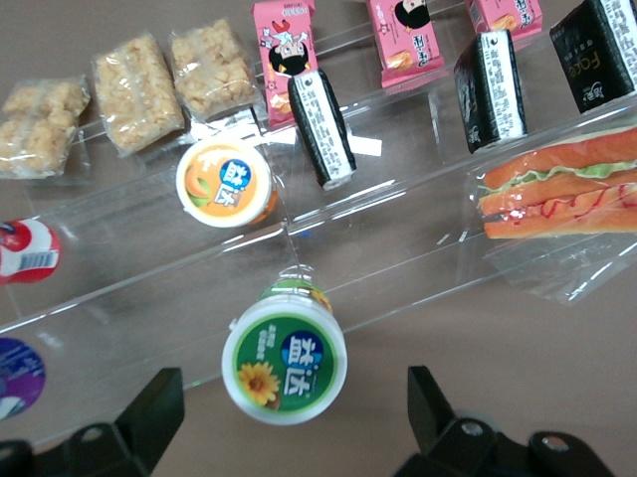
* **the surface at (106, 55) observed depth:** 14.5in.
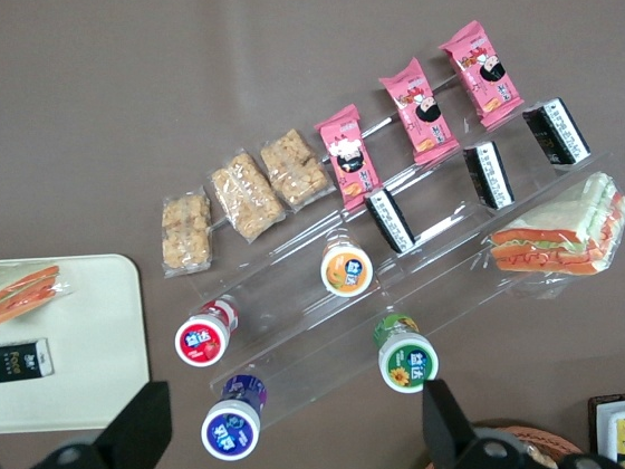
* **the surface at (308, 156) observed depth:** 22.6in.
